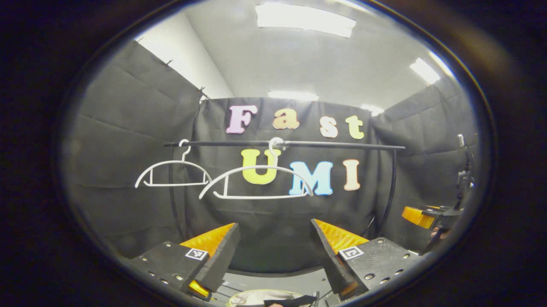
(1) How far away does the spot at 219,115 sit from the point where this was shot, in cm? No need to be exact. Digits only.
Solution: 135
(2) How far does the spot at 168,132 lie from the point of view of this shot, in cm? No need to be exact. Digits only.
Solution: 90
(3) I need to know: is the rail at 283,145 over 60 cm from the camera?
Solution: Nope
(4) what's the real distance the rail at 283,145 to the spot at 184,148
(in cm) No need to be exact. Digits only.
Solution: 111
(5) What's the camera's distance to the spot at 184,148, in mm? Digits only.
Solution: 1093
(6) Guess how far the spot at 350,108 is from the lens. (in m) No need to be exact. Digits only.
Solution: 1.23
